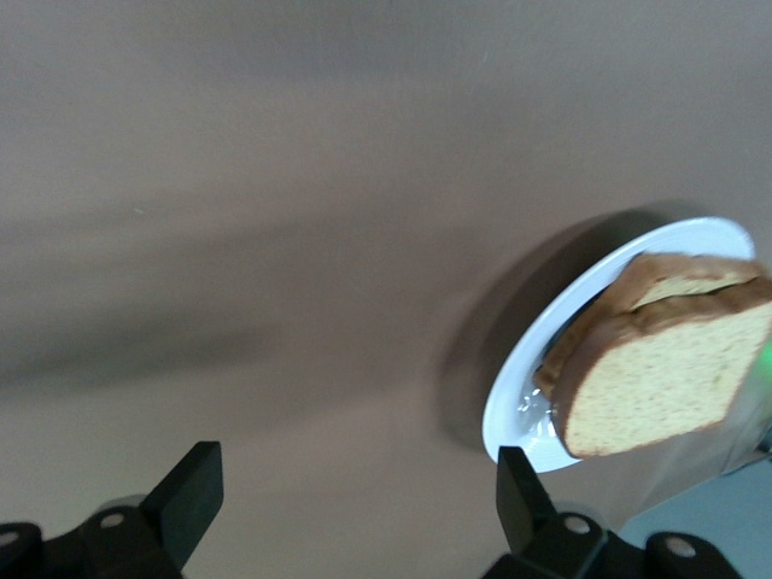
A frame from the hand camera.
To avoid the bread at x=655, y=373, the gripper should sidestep left.
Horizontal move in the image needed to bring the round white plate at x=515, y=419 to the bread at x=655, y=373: right.
